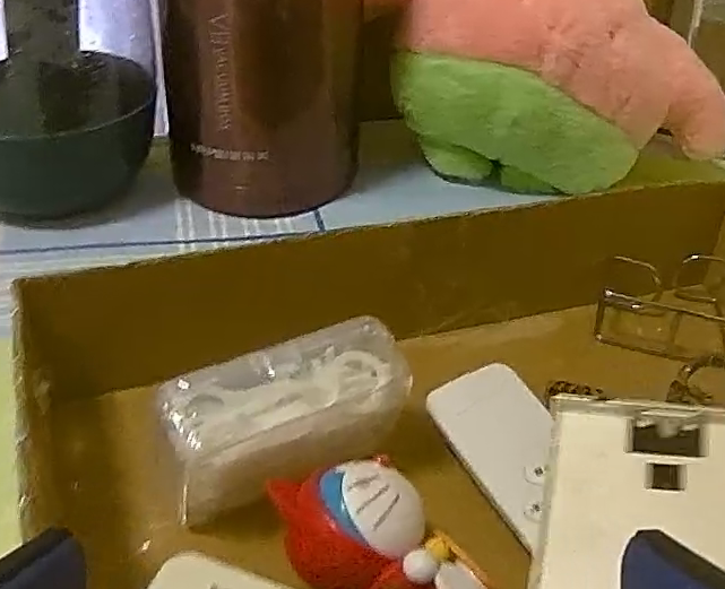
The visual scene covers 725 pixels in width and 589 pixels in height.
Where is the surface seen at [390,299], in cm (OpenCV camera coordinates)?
(1.2, 0.2, 35.4)

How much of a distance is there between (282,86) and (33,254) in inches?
6.03

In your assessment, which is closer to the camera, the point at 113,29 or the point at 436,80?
the point at 113,29

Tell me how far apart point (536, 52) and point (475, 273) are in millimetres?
135

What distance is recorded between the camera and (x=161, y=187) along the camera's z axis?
47.5 centimetres

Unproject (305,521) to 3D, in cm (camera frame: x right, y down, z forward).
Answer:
(-1.7, 6.6, 24.1)

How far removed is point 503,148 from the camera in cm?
45.9

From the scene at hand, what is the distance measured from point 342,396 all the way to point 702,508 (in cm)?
12.7

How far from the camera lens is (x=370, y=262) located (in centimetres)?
34.0

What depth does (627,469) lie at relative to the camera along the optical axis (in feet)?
0.914

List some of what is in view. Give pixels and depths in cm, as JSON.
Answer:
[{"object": "shallow brown cardboard box", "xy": [380, 266], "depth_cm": 34.3}, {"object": "slim white remote", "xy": [493, 430], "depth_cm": 30.3}, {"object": "flat white rectangular plastic tray", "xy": [663, 509], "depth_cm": 26.5}]

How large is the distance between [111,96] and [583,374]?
0.895ft

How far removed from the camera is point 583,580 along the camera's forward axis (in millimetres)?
251

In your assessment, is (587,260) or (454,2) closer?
(587,260)

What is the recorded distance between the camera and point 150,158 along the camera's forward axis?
0.502 m

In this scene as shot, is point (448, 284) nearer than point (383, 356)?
No

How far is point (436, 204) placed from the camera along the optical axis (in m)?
0.476

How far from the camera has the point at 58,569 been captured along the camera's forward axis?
0.121 metres
